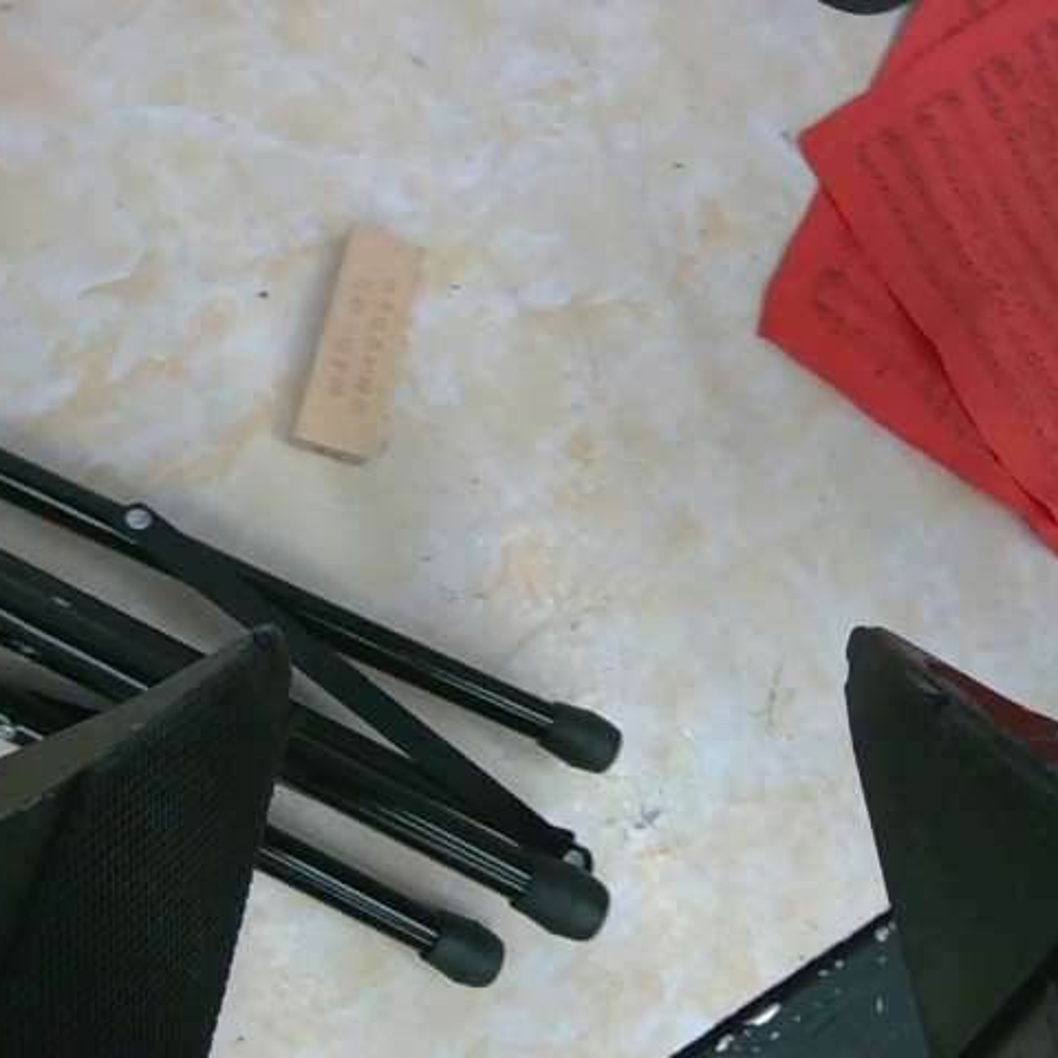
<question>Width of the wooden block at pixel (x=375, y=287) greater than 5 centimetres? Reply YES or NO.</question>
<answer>NO</answer>
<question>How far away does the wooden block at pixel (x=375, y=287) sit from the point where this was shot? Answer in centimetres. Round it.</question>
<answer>roughly 31 centimetres</answer>
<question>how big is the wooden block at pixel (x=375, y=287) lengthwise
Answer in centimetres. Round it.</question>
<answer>roughly 8 centimetres</answer>
